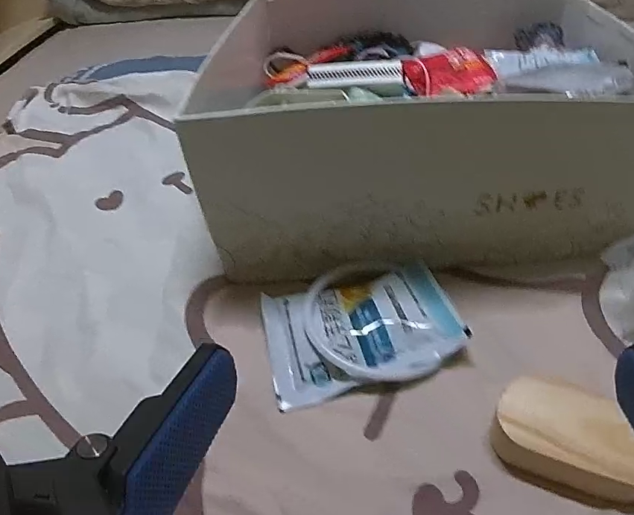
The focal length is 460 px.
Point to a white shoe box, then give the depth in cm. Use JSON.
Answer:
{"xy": [449, 185], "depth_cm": 22.2}

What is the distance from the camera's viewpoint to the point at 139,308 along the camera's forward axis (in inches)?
10.44

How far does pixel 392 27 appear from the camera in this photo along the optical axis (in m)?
0.398

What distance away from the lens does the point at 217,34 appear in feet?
2.157

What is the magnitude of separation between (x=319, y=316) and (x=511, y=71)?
0.238m

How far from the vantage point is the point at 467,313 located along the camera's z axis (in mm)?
237

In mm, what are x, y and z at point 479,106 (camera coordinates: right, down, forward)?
(71, -68, 187)

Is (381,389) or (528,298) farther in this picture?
(528,298)

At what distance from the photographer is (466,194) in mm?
226

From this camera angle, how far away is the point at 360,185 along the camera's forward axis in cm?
22.5

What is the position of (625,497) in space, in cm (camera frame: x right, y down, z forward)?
(11.9, 10.5, 13.9)

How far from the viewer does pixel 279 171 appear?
221 mm

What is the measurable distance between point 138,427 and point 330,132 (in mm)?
155

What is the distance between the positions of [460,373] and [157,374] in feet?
0.511

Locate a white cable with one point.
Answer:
[363,330]

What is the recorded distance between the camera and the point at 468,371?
21.1 centimetres

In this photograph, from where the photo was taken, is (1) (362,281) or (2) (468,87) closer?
(1) (362,281)

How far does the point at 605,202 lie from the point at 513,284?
74mm

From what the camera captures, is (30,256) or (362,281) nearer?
(362,281)
